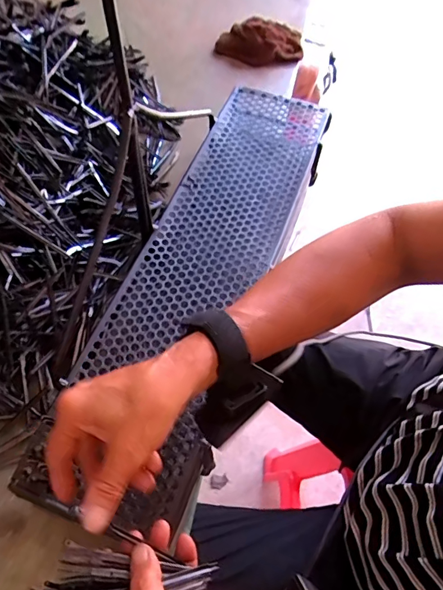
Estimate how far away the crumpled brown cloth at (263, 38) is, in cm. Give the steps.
Opposite edges: (221, 34), (302, 58)
Real span ≈ 15.5 cm
Span in the image = √((302 − 221)² + (58 − 34)²) = 84 px
Focal length ≈ 430 px
Depth = focal length × real span ÷ span in the image = 430 × 15.5 ÷ 84 = 79.3 cm
